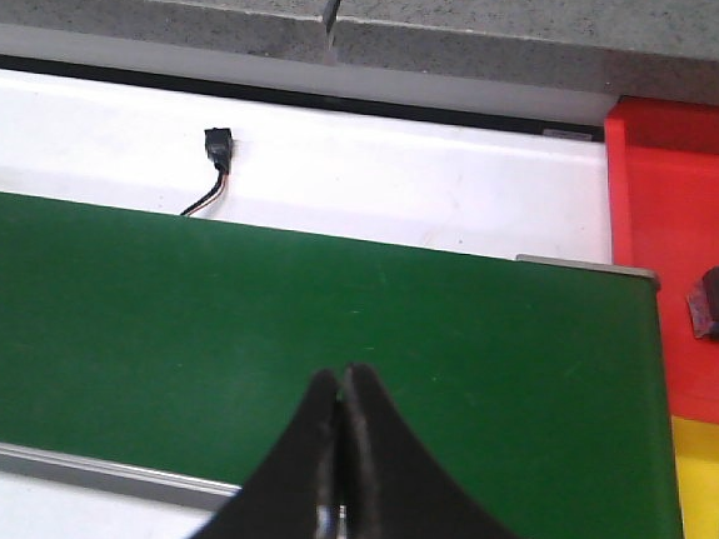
Where along the depth axis is the spot at (443, 254), counting from the camera in centimeters? Just the number. 35.9
Quick one: depth of the spot at (373, 272) in centimeters? Just the number. 35.3
I'd like the distance from the camera to the spot at (266, 139). [centimeters] Just the number. 50.6
please estimate depth for the spot at (647, 25)
[centimeters] Just the number. 43.4
Roughly how far is the spot at (565, 195) from the spot at (443, 254) in the actual scene in centimeters? Just the number. 16.4
Where along the depth axis is the spot at (23, 18), counting from the camera in centimeters? Just the number. 49.1
